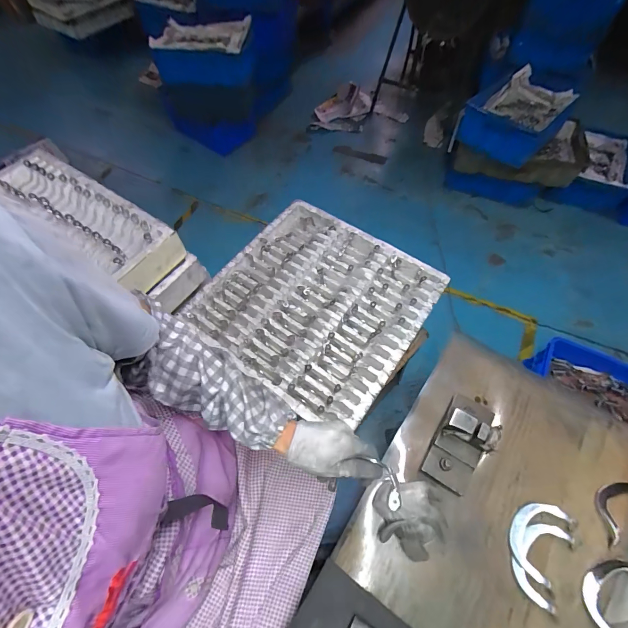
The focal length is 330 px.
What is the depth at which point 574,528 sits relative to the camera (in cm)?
43.9

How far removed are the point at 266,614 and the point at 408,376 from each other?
992 mm

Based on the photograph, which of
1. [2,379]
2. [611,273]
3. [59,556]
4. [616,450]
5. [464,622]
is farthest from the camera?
[611,273]

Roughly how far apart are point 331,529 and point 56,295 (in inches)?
20.80

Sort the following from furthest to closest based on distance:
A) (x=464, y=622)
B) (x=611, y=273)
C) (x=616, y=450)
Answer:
(x=611, y=273)
(x=616, y=450)
(x=464, y=622)

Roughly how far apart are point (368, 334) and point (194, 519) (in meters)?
0.599

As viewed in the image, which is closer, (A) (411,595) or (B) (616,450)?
(A) (411,595)

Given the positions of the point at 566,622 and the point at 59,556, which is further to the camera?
the point at 566,622

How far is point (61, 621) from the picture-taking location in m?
0.215

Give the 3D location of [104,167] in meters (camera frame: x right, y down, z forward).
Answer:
(-1.345, -0.944, 2.106)

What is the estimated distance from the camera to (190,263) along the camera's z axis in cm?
81.8

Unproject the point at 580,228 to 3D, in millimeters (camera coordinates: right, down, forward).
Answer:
(1479, -475, 1817)

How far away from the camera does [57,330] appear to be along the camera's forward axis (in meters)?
0.225

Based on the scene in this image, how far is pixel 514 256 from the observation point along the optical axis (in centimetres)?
188.3

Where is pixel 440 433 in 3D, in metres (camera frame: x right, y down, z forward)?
(0.181, 0.172, 0.469)

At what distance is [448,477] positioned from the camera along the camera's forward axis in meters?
0.456

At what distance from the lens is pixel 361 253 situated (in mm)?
1002

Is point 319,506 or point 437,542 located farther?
point 319,506

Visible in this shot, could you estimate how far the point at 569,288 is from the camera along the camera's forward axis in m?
1.776

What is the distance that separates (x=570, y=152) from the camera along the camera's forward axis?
1.712 meters

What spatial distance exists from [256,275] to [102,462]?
29.76 inches

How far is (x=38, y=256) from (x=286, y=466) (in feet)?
1.492

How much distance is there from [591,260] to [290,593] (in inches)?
83.51
